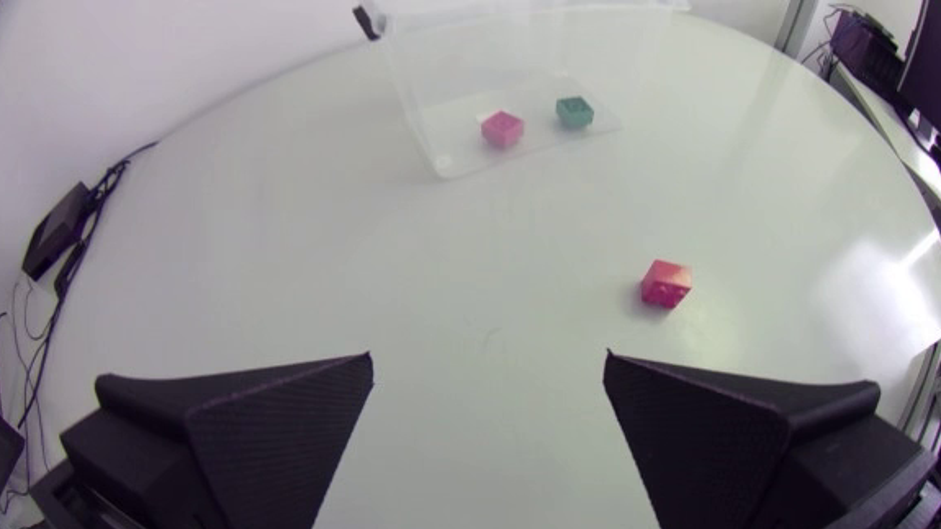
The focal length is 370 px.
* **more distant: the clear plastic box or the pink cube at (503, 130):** pink cube
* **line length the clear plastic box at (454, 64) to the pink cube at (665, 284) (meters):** 0.23
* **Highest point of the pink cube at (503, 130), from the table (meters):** 0.03
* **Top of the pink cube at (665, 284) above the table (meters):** 0.03
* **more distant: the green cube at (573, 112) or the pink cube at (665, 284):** green cube
